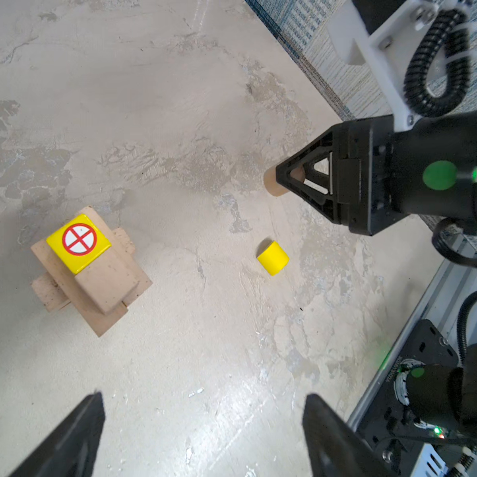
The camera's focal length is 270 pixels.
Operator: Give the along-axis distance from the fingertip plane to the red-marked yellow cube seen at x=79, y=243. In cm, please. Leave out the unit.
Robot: 9.3
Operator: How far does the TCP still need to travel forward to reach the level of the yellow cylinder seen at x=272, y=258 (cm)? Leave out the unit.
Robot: 22.8
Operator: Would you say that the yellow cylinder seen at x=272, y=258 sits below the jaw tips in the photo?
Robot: No.
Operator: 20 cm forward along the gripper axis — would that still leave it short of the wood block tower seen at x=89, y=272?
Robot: No.
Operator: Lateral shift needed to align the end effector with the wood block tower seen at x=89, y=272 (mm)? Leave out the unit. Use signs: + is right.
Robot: -72
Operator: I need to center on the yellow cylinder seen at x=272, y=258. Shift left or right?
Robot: right
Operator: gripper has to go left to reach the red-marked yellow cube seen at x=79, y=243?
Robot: Yes.
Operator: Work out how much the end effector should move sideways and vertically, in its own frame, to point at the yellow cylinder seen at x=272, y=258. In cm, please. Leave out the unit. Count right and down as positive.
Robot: [9.0, 9.6]
